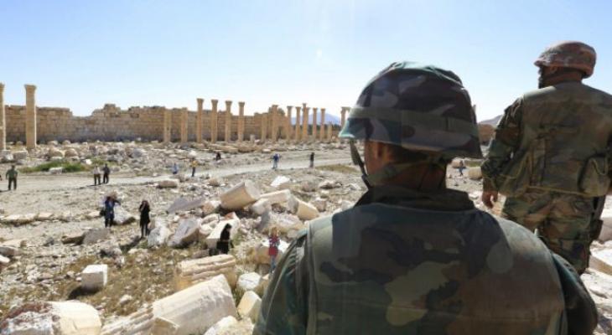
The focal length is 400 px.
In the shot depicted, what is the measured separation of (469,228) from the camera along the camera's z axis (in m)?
1.17

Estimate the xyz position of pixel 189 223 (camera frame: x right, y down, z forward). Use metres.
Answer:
(-2.29, 1.10, 7.80)

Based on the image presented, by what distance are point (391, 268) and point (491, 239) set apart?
32 cm

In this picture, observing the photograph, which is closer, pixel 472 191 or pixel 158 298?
pixel 158 298

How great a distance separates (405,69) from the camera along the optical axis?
4.54 feet

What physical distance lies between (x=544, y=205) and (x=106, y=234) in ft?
26.7

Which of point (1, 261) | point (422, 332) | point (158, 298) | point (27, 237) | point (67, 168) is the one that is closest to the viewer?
point (422, 332)

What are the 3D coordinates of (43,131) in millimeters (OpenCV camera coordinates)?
(-20608, -2794, 31062)

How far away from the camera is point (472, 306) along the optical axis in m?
1.10

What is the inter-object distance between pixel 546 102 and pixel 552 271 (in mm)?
1995

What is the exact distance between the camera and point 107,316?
5.26m

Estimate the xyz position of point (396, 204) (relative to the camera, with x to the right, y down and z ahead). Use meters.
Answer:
(0.28, 0.12, 1.24)

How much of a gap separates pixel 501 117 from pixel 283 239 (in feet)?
16.6

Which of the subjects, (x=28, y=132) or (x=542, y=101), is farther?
(x=28, y=132)

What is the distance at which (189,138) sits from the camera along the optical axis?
39469 millimetres

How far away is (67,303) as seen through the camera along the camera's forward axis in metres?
4.39

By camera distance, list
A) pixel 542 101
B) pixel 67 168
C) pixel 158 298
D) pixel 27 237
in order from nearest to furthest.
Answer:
pixel 542 101 → pixel 158 298 → pixel 27 237 → pixel 67 168

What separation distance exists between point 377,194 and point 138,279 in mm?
5993

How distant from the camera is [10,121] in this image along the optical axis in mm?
29844

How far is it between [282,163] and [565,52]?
69.1 ft

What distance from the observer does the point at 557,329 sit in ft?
3.89

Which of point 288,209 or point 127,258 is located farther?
point 288,209

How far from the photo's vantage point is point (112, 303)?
18.2 ft
